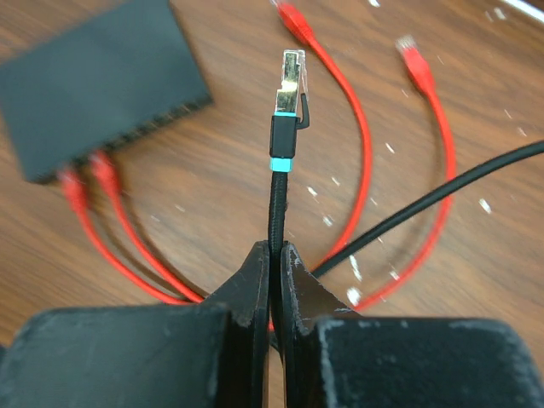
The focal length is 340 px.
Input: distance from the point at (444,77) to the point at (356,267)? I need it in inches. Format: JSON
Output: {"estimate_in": 6.3}
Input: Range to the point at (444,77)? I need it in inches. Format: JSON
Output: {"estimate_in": 10.0}
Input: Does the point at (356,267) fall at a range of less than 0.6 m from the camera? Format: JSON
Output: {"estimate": true}
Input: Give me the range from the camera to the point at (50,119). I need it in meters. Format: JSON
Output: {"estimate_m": 0.259}
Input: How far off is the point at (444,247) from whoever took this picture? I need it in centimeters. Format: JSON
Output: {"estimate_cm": 24.3}
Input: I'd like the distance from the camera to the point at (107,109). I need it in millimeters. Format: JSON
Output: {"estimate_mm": 254}
